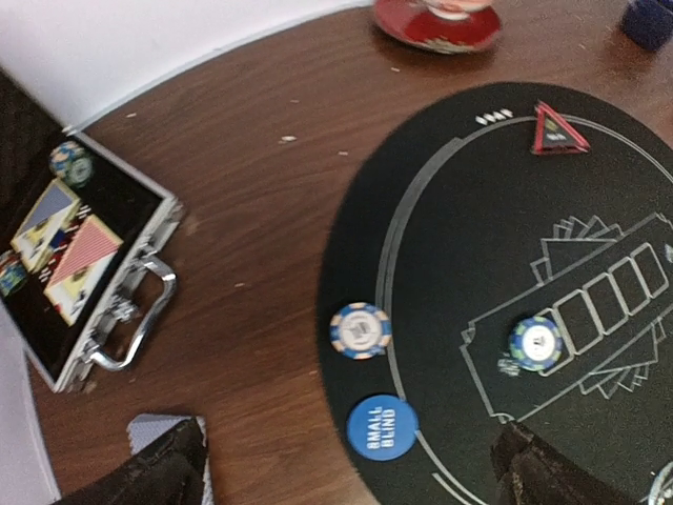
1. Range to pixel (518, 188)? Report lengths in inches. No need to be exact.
The camera is separated from pixel (518, 188) by 11 in.
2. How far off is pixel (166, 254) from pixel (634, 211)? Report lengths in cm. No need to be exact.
The distance of pixel (634, 211) from pixel (166, 254) is about 45 cm.
